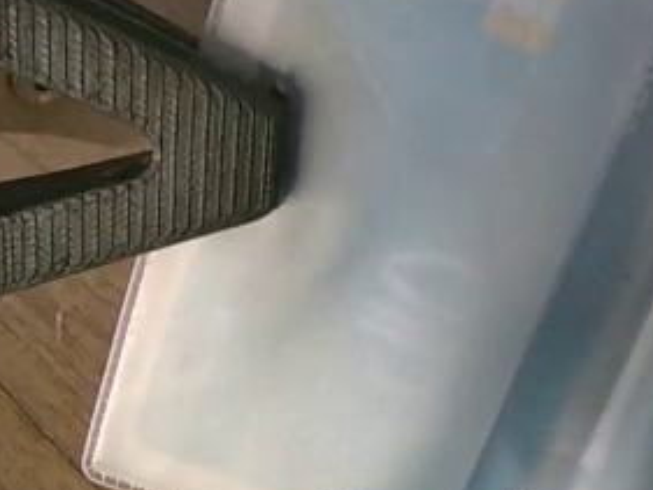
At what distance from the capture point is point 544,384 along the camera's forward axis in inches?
4.75

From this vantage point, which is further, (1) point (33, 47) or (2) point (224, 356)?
(2) point (224, 356)

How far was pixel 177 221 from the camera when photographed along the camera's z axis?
112 millimetres

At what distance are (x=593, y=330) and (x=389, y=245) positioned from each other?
0.029m

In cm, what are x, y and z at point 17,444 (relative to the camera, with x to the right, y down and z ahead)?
(-7.1, 4.6, 22.0)

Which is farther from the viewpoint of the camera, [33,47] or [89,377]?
[89,377]

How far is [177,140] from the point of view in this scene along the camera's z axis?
10.8 cm

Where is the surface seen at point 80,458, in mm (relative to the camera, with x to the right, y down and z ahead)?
(-53, 46, 203)

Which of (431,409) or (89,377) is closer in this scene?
(431,409)

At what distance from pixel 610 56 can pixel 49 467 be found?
15.8cm

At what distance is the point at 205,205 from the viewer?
0.111m

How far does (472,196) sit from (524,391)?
28mm

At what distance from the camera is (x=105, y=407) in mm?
130

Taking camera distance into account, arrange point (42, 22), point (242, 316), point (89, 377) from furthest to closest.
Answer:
point (89, 377) → point (242, 316) → point (42, 22)

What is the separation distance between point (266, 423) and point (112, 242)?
3.4cm

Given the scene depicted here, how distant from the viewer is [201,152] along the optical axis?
10.9cm

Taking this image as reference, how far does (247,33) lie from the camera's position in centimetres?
11.2

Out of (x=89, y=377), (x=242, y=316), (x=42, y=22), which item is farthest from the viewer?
(x=89, y=377)

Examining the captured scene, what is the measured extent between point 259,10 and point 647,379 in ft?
0.219

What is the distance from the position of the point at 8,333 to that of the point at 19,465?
0.031m

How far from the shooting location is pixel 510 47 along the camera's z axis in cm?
10.9

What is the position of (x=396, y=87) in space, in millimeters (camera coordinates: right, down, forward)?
(9, -20, 112)

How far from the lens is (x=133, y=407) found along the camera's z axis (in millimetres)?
129
